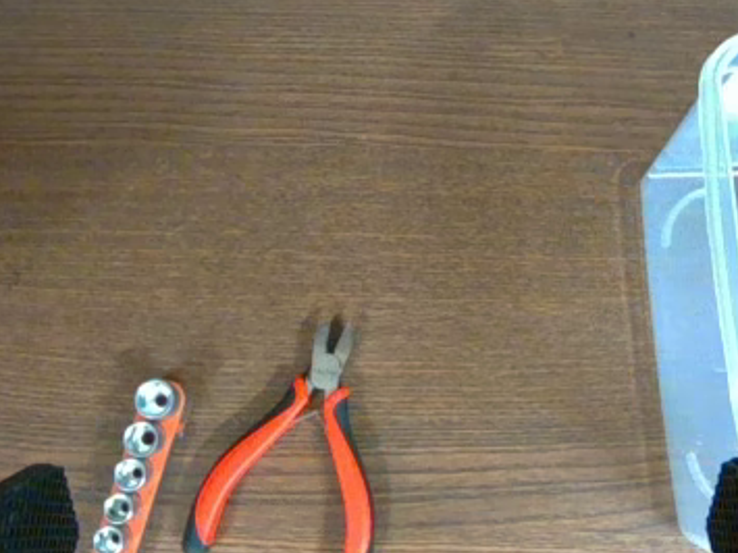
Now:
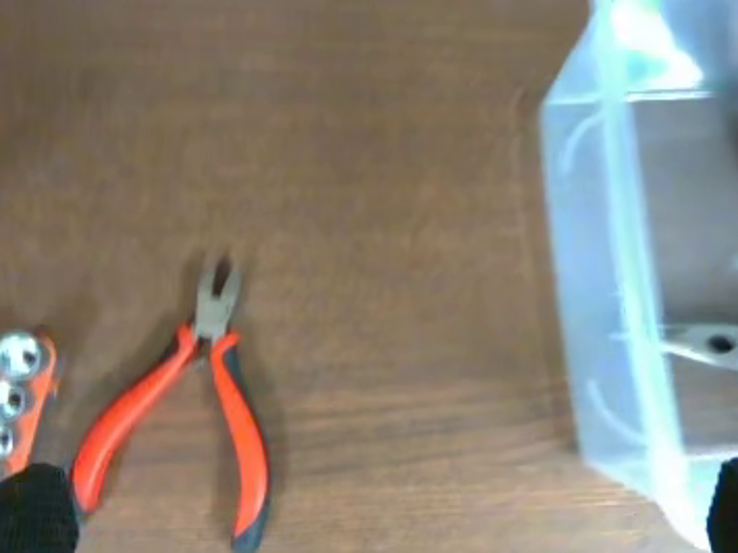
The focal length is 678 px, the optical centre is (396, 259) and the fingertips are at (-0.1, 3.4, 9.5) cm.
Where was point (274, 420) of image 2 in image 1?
[379, 471]
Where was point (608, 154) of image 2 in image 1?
[713, 226]
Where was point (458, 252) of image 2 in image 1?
[559, 319]
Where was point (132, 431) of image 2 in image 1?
[248, 473]
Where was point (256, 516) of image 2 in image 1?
out of view
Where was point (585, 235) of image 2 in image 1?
[685, 307]
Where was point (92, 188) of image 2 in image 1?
[221, 247]
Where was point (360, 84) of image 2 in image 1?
[468, 156]
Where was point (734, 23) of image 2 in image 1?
out of view
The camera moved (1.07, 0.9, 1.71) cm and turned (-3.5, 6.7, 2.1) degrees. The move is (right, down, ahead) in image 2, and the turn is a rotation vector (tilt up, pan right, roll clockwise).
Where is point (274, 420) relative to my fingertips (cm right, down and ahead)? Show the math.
In image 1: (379, 471)
Lens distortion: small
Without the rotation = (379, 471) rotated by (3.5, -6.7, -2.1) degrees = (307, 430)
Parallax in x = 307 - 274 = 33 px
Pixels from centre = 307 - 396 = -89 px
Depth = (focal length × move right - pixels from centre × move ahead) / parallax = (678 × 1.07 - (-89) × 1.71) / 33 = (725.46 - (-152.19)) / 33 = 877.65 / 33 = 26.6 cm
Right of the camera = (x - centre x) × depth / focal length = (274 - 396) × 26.6 / 678 = -4.8 cm
Down from the camera = (y - centre y) × depth / focal length = (420 - 259) × 26.6 / 678 = 6.3 cm
From the fingertips = (right, down, depth) - fingertips = (-4.8, 6.3, 26.6) - (-0.1, 3.4, 9.5) = (-4.7, 2.9, 17.1) cm
Is that point where the fingertips would close? no
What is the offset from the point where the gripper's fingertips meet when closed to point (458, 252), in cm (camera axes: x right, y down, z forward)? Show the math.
In image 1: (559, 319)
Lens distortion: small
Without the rotation = (559, 319) rotated by (3.5, -6.7, -2.1) degrees = (478, 272)
Parallax in x = 478 - 458 = 20 px
Pixels from centre = 478 - 396 = 82 px
Depth = (focal length × move right - pixels from centre × move ahead) / parallax = (678 × 1.07 - 82 × 1.71) / 20 = (725.46 - 140.22) / 20 = 585.24 / 20 = 29.3 cm
Right of the camera = (x - centre x) × depth / focal length = (458 - 396) × 29.3 / 678 = 2.7 cm
Down from the camera = (y - centre y) × depth / focal length = (252 - 259) × 29.3 / 678 = -0.3 cm
From the fingertips = (right, down, depth) - fingertips = (2.7, -0.3, 29.3) - (-0.1, 3.4, 9.5) = (2.8, -3.7, 19.8) cm
Is that point where the fingertips would close? no
